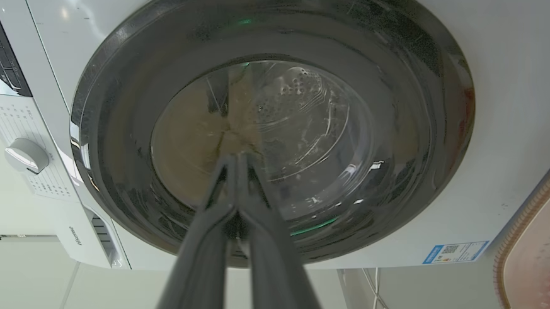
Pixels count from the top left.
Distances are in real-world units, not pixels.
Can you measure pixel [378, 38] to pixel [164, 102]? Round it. Best guess: 23 centimeters.
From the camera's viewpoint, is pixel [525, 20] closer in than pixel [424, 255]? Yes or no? yes
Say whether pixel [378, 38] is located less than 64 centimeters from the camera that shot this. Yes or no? yes
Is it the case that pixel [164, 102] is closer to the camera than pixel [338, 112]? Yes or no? yes
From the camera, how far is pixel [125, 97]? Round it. Around 32 centimeters.
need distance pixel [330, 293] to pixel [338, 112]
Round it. Close to 117 centimeters.
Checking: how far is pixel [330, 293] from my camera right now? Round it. About 140 centimeters.
